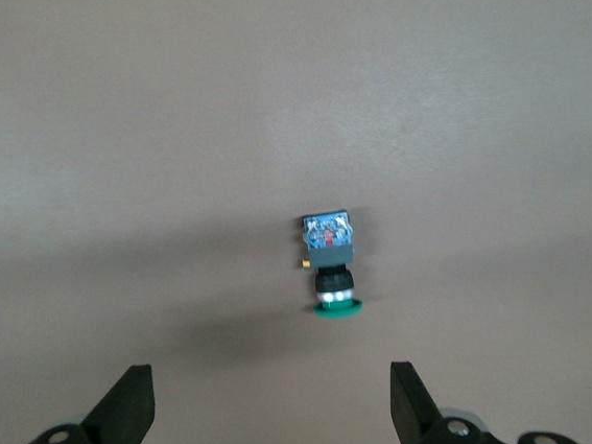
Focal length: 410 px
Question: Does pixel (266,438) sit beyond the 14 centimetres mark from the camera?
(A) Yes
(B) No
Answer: A

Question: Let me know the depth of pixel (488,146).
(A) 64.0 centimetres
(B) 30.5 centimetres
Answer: B

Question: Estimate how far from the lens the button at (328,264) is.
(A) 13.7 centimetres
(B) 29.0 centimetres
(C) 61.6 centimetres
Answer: B

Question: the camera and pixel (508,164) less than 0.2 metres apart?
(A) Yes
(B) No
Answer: B

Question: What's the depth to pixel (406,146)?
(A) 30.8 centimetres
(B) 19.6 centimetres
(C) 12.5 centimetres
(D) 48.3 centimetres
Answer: A

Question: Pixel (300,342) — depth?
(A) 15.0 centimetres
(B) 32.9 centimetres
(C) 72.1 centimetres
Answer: B

